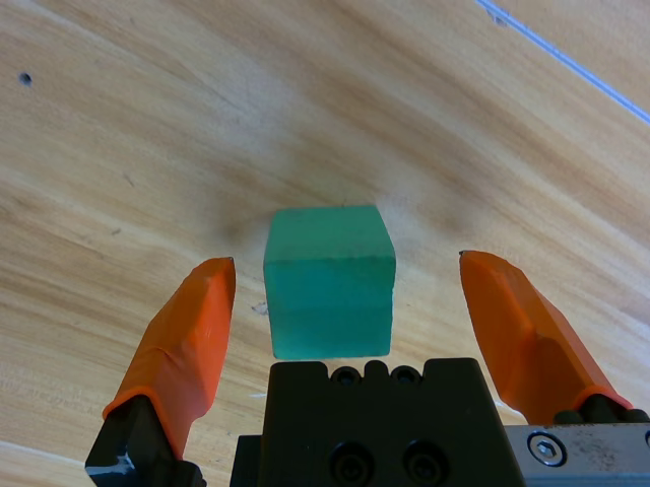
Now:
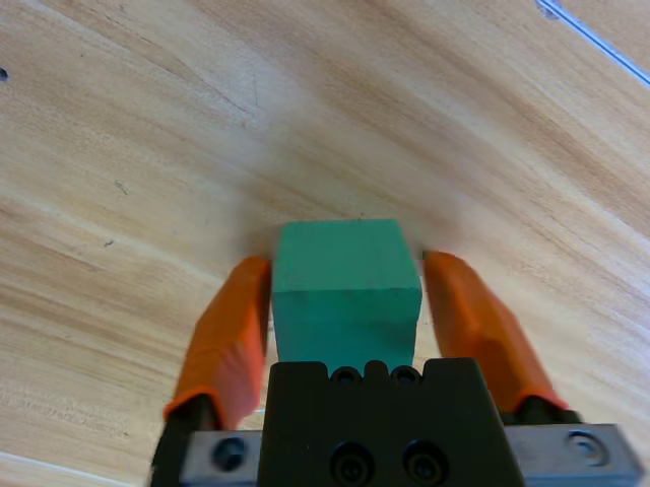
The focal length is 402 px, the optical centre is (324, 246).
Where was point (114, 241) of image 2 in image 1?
[121, 230]
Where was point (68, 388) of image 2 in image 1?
[75, 375]
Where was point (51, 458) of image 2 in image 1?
[56, 448]
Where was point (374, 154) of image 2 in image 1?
[354, 146]
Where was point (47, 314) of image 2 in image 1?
[57, 301]
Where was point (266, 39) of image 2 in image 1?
[257, 45]
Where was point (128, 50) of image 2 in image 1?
[137, 56]
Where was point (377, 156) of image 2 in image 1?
[357, 147]
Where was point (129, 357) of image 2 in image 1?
[133, 343]
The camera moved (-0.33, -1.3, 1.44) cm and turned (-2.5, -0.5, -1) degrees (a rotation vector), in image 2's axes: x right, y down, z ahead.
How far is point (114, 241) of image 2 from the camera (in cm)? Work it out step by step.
Same point in image 1: (121, 230)
Lens distortion: small
Without the rotation = (121, 230) rotated by (2.5, 0.5, 1) degrees = (125, 209)
Disparity in y = 209 − 241 = -32 px
Pixels from centre = 209 − 246 = -37 px
Depth = (focal length × move down − pixels from centre × move ahead) ÷ disparity = (402 × (-1.3) − (-37) × 1.44) ÷ (-32) = (-522.6 − (-53.28)) ÷ (-32) = -469.32 ÷ (-32) = 14.7 cm
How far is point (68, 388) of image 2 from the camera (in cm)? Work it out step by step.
Same point in image 1: (75, 375)
Lens distortion: small
Without the rotation = (75, 375) rotated by (2.5, 0.5, 1) degrees = (81, 351)
Disparity in y = 351 − 388 = -37 px
Pixels from centre = 351 − 246 = 105 px
Depth = (focal length × move down − pixels from centre × move ahead) ÷ disparity = (402 × (-1.3) − 105 × 1.44) ÷ (-37) = (-522.6 − 151.2) ÷ (-37) = -673.8 ÷ (-37) = 18.2 cm
